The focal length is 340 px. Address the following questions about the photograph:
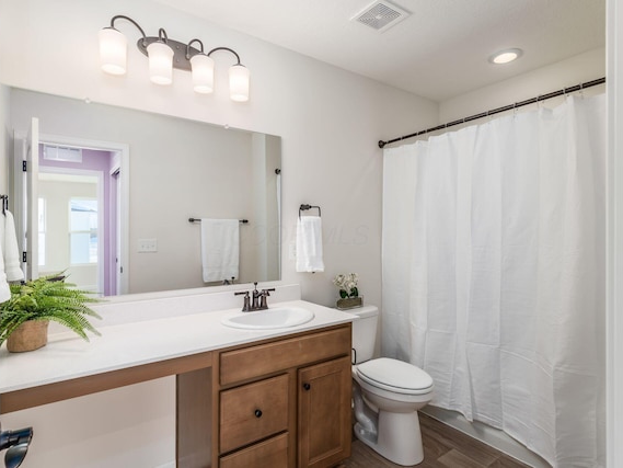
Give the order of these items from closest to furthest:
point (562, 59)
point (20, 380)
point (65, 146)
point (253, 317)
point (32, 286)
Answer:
point (20, 380), point (32, 286), point (65, 146), point (253, 317), point (562, 59)

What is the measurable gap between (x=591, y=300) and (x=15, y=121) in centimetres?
274

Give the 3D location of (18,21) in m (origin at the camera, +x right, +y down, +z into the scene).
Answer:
(-1.25, -0.90, 1.38)

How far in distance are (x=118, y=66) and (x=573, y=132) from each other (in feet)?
7.29

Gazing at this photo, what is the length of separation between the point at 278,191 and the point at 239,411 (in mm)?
1260

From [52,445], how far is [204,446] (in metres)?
0.68

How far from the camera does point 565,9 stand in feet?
5.98

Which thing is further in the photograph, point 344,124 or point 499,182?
point 344,124

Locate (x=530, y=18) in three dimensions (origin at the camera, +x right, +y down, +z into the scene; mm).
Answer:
(1202, -1187, 1896)

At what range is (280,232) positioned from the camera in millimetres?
2148

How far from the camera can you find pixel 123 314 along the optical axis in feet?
5.22

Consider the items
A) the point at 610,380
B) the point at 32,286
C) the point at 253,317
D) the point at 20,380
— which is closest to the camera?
the point at 610,380

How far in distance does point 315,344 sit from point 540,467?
1.41 meters

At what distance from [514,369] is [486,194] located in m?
1.02

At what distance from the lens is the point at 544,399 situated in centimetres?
181

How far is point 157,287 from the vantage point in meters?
1.72

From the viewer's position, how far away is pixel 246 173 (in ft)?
6.68

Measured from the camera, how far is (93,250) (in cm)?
156

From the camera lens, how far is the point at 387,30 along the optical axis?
198 centimetres

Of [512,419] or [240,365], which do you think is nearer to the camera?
[240,365]

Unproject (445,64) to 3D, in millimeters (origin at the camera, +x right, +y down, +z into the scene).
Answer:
(932, -1189, 2390)

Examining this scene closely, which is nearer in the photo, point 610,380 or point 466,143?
point 610,380

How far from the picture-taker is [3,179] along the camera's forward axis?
131 cm
